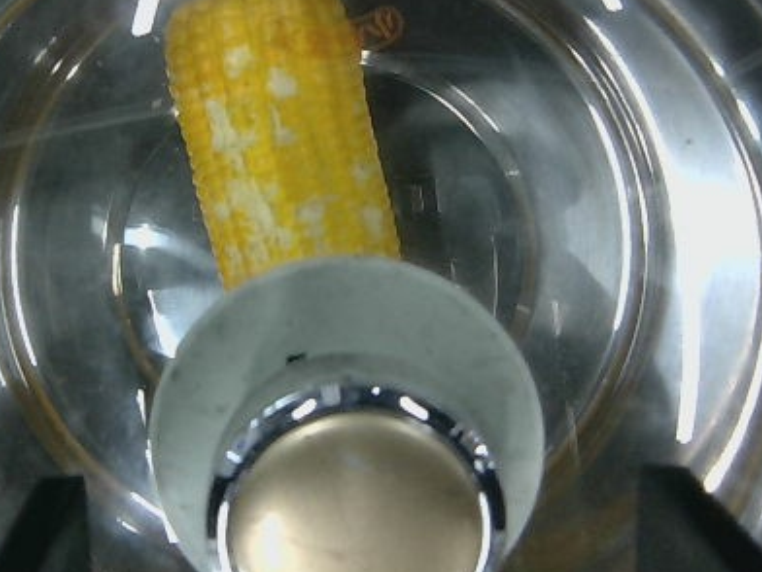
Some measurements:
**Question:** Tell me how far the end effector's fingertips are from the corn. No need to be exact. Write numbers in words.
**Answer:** Ten centimetres

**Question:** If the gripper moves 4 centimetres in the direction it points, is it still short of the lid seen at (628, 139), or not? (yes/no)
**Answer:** Yes

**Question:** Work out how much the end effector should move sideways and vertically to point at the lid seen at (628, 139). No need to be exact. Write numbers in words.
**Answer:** Eight centimetres right; six centimetres up

